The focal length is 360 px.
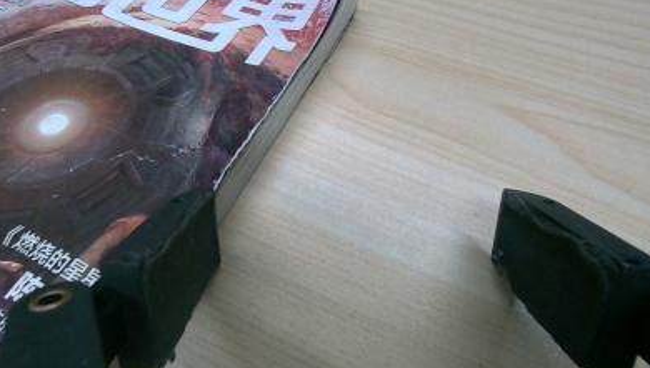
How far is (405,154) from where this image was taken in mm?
116

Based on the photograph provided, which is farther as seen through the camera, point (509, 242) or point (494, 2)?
point (494, 2)

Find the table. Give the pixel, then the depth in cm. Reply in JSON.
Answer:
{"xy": [470, 85], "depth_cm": 13.1}

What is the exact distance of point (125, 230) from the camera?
3.74 inches

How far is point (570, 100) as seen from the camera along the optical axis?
0.418 feet

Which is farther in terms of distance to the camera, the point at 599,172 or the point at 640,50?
the point at 640,50

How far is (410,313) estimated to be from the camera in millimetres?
92

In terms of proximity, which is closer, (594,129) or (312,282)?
(312,282)

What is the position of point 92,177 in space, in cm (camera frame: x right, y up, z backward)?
(-6.7, 0.2, -10.4)

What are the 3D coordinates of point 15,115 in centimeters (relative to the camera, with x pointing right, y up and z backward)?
(-10.1, 2.2, -11.7)

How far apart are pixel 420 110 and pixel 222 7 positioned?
8.5cm

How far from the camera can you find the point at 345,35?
14.5cm

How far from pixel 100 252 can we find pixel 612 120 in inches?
6.42

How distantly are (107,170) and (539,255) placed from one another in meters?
0.113

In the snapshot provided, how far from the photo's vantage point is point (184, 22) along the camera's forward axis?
135mm

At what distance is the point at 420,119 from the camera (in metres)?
0.123

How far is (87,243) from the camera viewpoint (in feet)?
0.308

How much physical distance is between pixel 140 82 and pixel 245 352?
93 mm

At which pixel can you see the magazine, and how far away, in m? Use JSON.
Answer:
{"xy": [120, 110], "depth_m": 0.116}
